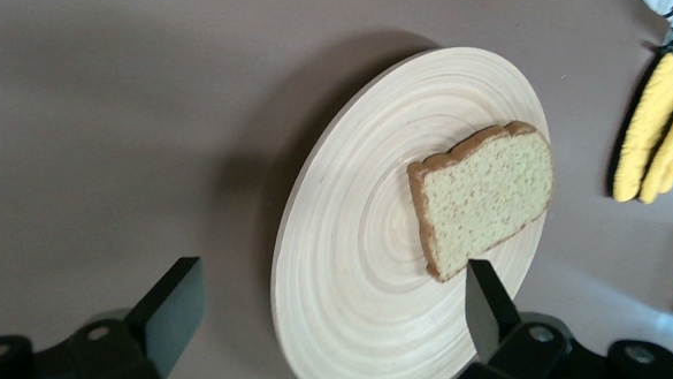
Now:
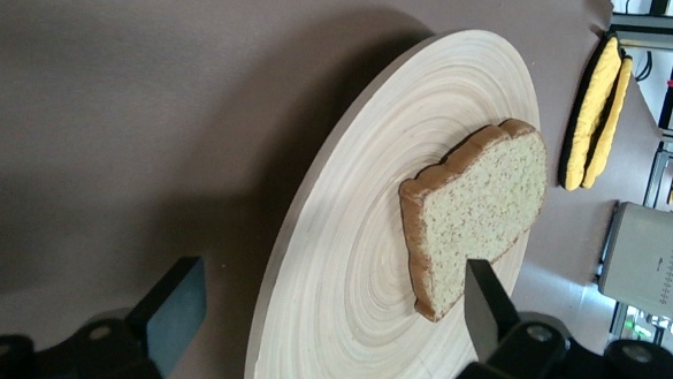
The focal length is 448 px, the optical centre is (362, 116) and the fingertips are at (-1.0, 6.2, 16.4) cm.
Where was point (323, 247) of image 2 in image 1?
[335, 201]
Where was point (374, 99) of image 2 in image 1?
[368, 94]
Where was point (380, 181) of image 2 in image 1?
[388, 159]
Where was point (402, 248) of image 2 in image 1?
[412, 217]
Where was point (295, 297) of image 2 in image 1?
[311, 231]
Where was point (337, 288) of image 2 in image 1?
[351, 234]
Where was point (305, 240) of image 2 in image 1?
[317, 191]
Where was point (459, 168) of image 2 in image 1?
[459, 156]
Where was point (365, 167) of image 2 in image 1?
[371, 146]
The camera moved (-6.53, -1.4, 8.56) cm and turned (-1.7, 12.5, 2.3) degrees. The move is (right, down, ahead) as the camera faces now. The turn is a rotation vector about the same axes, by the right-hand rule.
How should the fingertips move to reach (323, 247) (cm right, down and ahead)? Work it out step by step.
Match in image 1: (335, 201)
Lens distortion: small
Without the rotation = (335, 201) rotated by (1.7, -12.5, -2.3) degrees = (238, 193)
Disparity in x = 238 - 323 = -85 px
Pixels from centre = 238 - 362 = -124 px
Depth = (focal length * move right - pixels from centre * move ahead) / disparity = (448 * (-6.53) - (-124) * 8.56) / (-85) = (-2925.44 - (-1061.44)) / (-85) = -1864 / (-85) = 21.9 cm
Right of the camera = (x - centre x) * depth / focal length = (323 - 362) * 21.9 / 448 = -1.9 cm
Down from the camera = (y - centre y) * depth / focal length = (247 - 116) * 21.9 / 448 = 6.4 cm
From the fingertips = (right, down, depth) - fingertips = (-1.9, 6.4, 21.9) - (-1.0, 6.2, 16.4) = (-0.9, 0.2, 5.5) cm
Between the fingers? no
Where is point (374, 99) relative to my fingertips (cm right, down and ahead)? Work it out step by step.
Match in image 1: (368, 94)
Lens distortion: small
Without the rotation = (368, 94) rotated by (1.7, -12.5, -2.3) degrees = (268, 82)
Disparity in x = 268 - 374 = -106 px
Pixels from centre = 268 - 362 = -94 px
Depth = (focal length * move right - pixels from centre * move ahead) / disparity = (448 * (-6.53) - (-94) * 8.56) / (-106) = (-2925.44 - (-804.64)) / (-106) = -2120.8 / (-106) = 20.0 cm
Right of the camera = (x - centre x) * depth / focal length = (374 - 362) * 20.0 / 448 = 0.5 cm
Down from the camera = (y - centre y) * depth / focal length = (99 - 116) * 20.0 / 448 = -0.8 cm
From the fingertips = (right, down, depth) - fingertips = (0.5, -0.8, 20.0) - (-1.0, 6.2, 16.4) = (1.5, -7.0, 3.6) cm
Between the fingers? no
